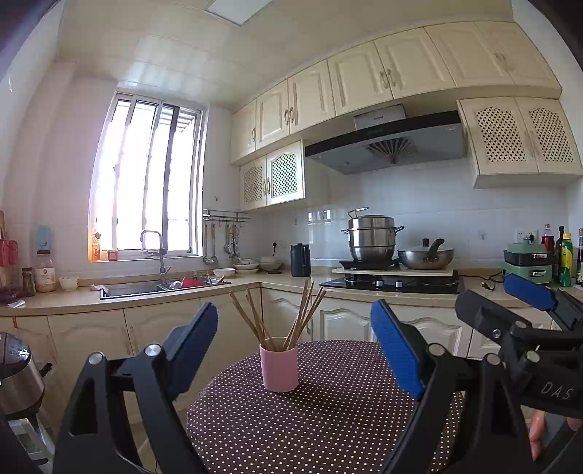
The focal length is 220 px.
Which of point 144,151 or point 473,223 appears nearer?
point 473,223

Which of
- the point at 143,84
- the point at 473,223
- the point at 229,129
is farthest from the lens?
the point at 229,129

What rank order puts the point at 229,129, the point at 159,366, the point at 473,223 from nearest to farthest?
1. the point at 159,366
2. the point at 473,223
3. the point at 229,129

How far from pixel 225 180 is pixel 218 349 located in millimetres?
1366

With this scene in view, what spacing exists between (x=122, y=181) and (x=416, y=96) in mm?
1949

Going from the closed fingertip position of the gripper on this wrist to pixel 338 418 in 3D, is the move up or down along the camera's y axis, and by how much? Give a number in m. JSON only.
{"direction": "down", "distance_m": 0.281}

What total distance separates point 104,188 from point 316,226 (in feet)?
5.544

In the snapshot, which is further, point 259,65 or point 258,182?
point 258,182

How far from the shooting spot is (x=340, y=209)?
1.659 m

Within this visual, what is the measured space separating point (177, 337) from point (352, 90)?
1413 millimetres

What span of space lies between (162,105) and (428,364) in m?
2.172

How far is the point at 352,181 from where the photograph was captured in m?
1.570

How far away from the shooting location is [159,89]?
1286 mm

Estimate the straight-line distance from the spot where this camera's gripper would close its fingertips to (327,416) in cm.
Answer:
34.8

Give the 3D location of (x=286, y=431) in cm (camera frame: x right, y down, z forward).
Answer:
(-1.1, 32.0, 28.7)

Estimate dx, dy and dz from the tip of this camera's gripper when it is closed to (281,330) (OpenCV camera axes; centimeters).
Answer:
(-7.3, 48.9, 117.0)

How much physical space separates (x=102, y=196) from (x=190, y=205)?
751mm

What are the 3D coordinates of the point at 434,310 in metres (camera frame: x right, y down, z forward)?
(0.556, 0.259, 0.729)

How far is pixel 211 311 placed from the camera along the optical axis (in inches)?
4.39

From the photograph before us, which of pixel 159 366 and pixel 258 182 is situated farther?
pixel 258 182

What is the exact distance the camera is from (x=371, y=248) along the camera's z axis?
1.135 metres

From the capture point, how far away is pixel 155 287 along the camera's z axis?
1306 millimetres

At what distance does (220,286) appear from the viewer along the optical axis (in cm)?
122.4

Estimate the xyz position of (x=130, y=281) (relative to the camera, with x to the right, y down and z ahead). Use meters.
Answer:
(-1.073, 0.241, 1.188)

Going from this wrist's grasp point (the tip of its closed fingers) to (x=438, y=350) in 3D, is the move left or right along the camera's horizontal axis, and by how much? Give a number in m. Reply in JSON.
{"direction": "right", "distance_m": 0.057}

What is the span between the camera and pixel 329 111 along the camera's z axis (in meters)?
1.178

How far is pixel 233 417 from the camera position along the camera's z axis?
0.319 metres
